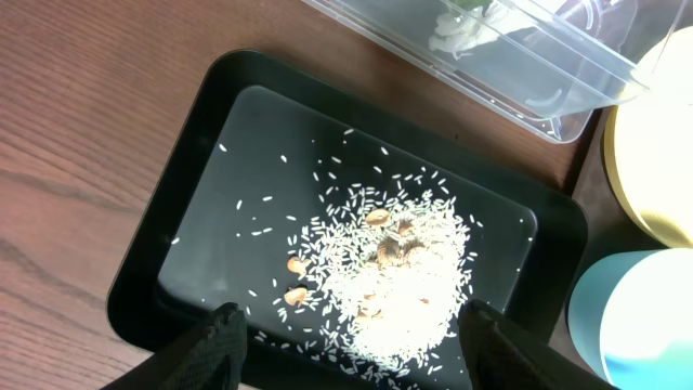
[request] Robot, how far are your fingertips from the black tray at pixel (289, 119)? No need to be exact.
[reply] Roughly 179 millimeters
